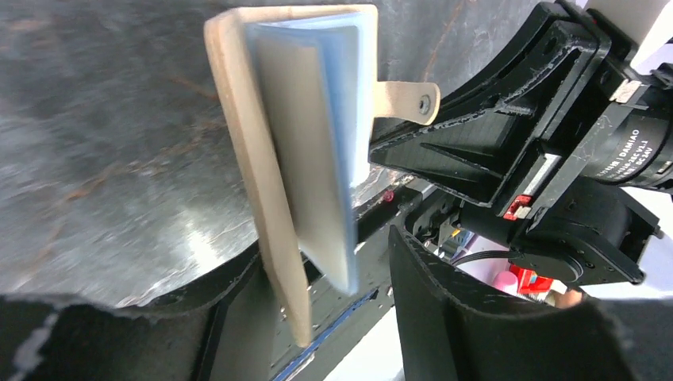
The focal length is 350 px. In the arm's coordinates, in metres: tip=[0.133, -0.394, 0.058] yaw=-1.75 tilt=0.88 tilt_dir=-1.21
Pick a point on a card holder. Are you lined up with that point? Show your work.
Card holder: pixel (405, 99)
Where the gripper would land if lowered vertically: (270, 197)
Error right in the picture ≈ 0.076 m
Error up in the picture ≈ 0.043 m
Picture right, in the arm's axes = (cos(yaw), sin(yaw)) = (cos(-1.75), sin(-1.75)) = (-0.178, -0.984)
Picture up, in the arm's axes = (-sin(yaw), cos(yaw)) = (0.984, -0.178)
Move = error right × picture right + error up × picture up = 0.076 × (-0.178, -0.984) + 0.043 × (0.984, -0.178) = (0.029, -0.082) m
Target = tip + move = (0.133, -0.394) + (0.029, -0.082) = (0.162, -0.476) m
Length of the move = √(0.029² + (-0.082)²) = 0.087 m
Lined up (within 0.02 m)? 0.087 ≥ 0.02, so no
